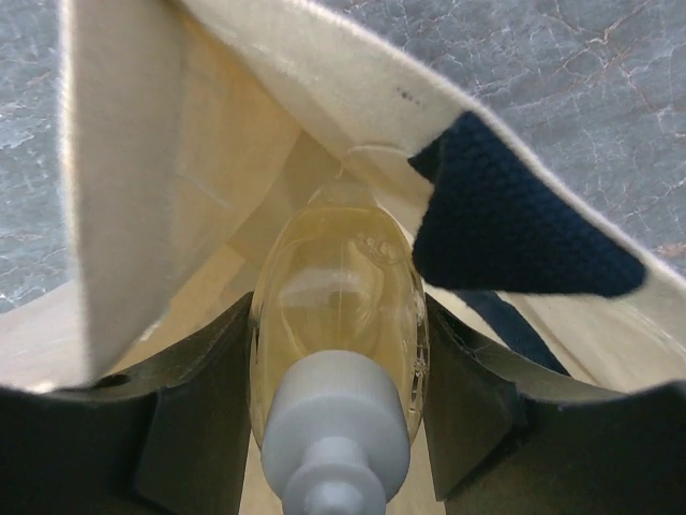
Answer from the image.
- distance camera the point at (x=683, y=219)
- It's about 0.307 m away.
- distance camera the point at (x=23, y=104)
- It's about 0.301 m away.
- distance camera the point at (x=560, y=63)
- It's about 0.284 m away.
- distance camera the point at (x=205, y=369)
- It's about 0.086 m away.
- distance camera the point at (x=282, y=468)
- It's about 0.084 m away.
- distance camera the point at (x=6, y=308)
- It's about 0.342 m away.
